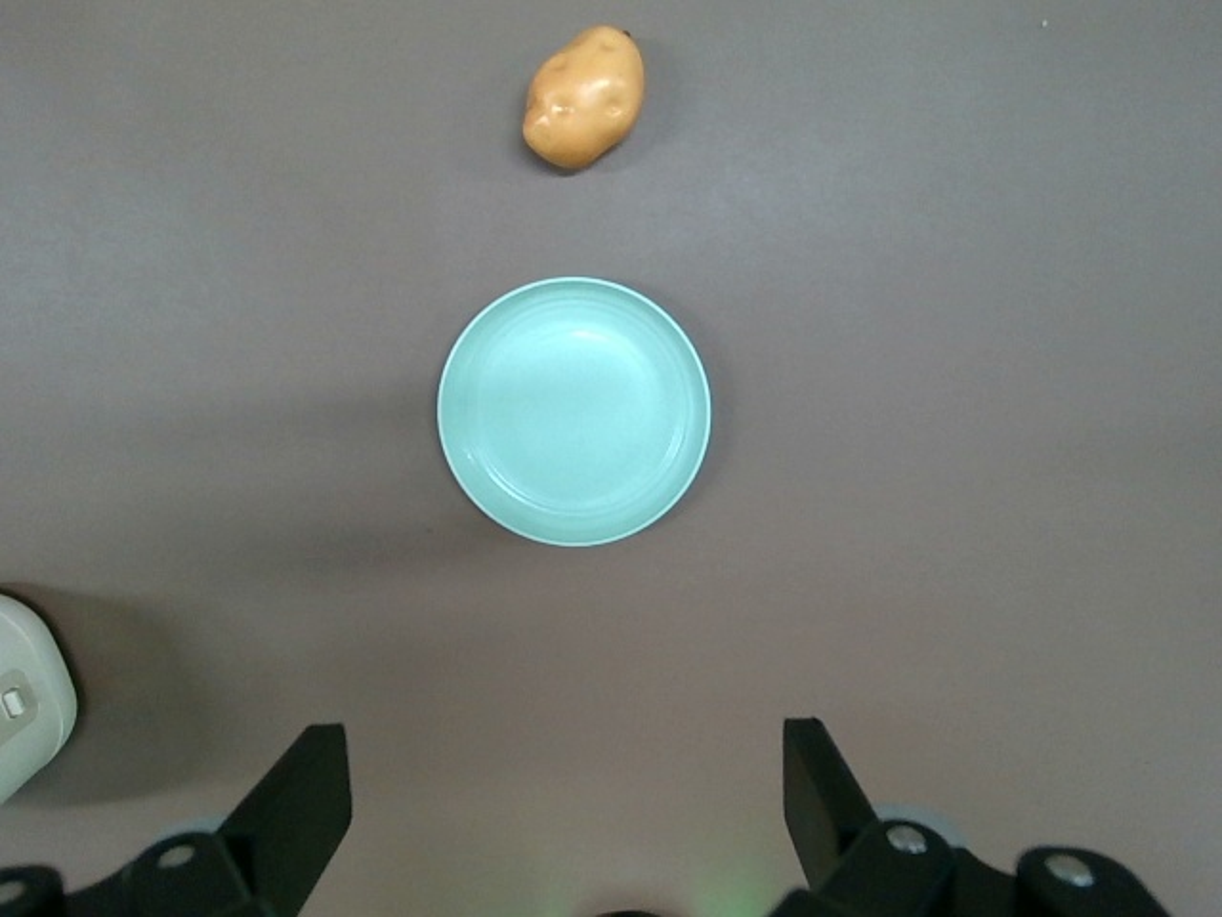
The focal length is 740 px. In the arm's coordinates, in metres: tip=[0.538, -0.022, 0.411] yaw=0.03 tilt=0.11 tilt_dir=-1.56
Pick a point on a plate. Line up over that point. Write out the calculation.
Plate: at (573, 411)
Going straight down, the gripper lands at: (609, 402)
Gap right in the picture ~ -0.026 m
Gap up in the picture ~ -0.005 m
Picture right, in the arm's axes = (cos(yaw), sin(yaw)) = (cos(0.03), sin(0.03)) = (1.000, 0.030)
Picture up, in the arm's axes = (-sin(yaw), cos(yaw)) = (-0.030, 1.000)
Move = gap right * picture right + gap up * picture up = -0.026 * (1.000, 0.030) + (-0.005) * (-0.030, 1.000) = (-0.026, -0.006) m
Target = tip + move = (0.538, -0.022) + (-0.026, -0.006) = (0.512, -0.028) m
Length of the move = sqrt((-0.026)**2 + (-0.006)**2) = 0.027 m
Already lined up (within 0.02 m)? 0.027 >= 0.02, so no
